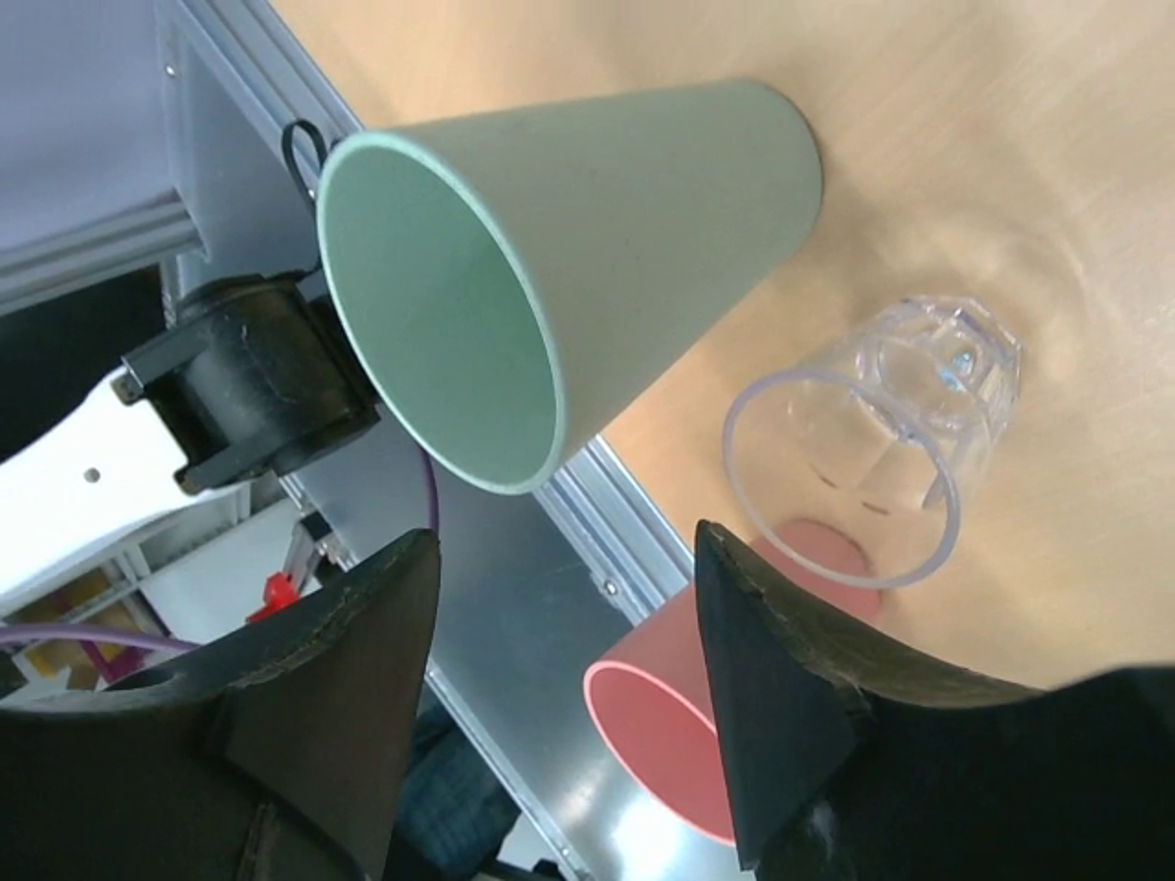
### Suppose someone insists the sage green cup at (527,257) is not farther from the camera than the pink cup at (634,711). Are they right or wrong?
Right

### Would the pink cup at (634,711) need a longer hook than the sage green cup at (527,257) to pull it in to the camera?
Yes

